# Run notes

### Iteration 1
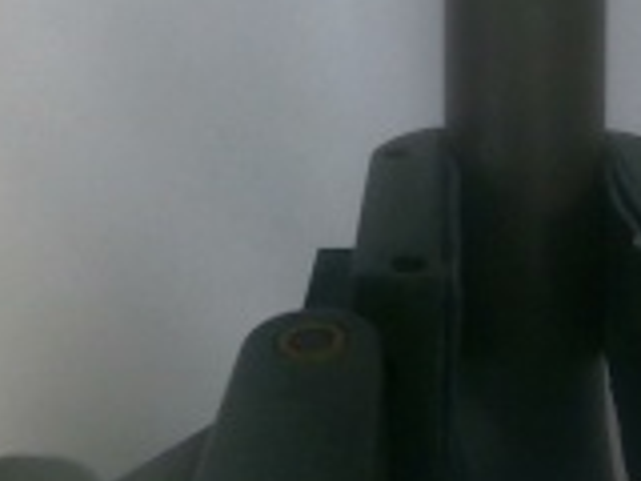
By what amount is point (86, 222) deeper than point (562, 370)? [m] About 0.061 m

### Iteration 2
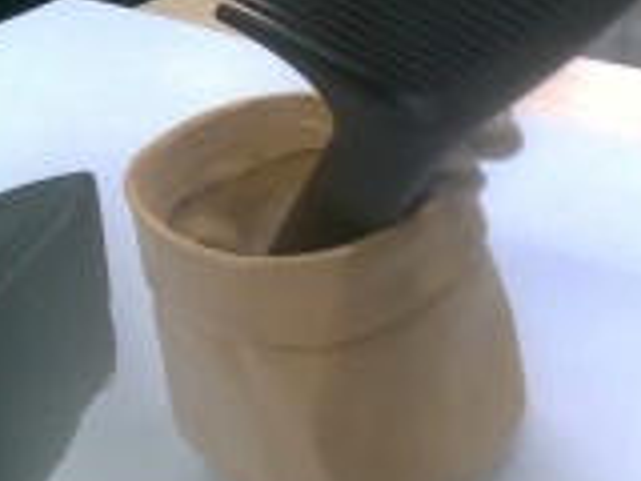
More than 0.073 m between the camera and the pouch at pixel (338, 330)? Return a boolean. True
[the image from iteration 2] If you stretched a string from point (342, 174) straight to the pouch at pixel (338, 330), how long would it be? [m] About 0.029 m
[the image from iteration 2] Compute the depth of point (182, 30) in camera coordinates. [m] About 0.482 m
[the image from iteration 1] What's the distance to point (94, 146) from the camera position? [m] About 0.147 m
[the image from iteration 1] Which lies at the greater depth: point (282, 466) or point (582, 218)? Point (582, 218)
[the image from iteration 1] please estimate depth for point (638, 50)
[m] About 0.126 m
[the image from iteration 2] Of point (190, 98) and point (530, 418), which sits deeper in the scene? Point (190, 98)
